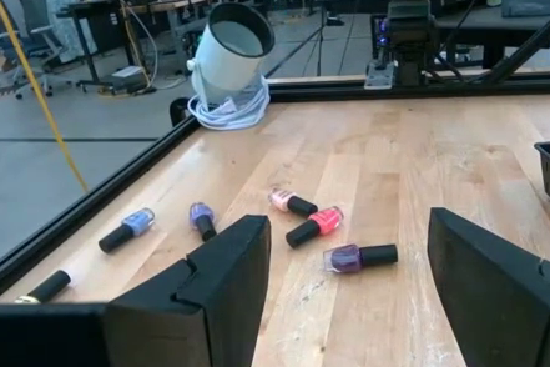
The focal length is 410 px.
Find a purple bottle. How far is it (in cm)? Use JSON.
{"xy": [347, 259], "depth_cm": 34.3}
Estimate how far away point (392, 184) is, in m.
0.473
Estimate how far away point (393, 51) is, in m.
0.725
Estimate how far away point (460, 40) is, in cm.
102.7
